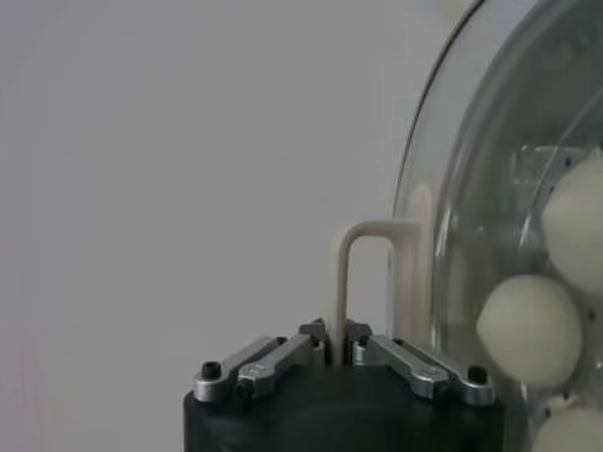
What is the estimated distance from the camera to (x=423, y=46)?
51.4 centimetres

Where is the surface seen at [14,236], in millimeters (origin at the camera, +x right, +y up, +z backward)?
(-369, -13, -529)

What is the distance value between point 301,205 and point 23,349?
0.405 metres

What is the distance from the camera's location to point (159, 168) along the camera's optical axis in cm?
52.2

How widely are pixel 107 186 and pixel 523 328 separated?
0.492m

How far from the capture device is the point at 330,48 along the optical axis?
0.513 m

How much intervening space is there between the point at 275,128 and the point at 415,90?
188 millimetres

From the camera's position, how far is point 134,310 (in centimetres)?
53.0

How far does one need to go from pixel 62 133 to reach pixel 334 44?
1.199ft

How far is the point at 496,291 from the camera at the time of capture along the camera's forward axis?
285mm

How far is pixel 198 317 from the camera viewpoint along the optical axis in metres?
0.527

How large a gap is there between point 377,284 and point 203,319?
0.232m

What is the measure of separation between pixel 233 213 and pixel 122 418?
30.1 cm

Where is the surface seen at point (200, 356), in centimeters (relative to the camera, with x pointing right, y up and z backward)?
(-13.0, -16.9, -52.6)

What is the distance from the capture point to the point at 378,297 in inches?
20.93

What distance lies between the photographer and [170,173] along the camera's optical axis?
0.522 meters

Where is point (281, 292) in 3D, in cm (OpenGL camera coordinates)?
(-2.5, -8.6, -52.5)

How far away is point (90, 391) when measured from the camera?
0.529 meters
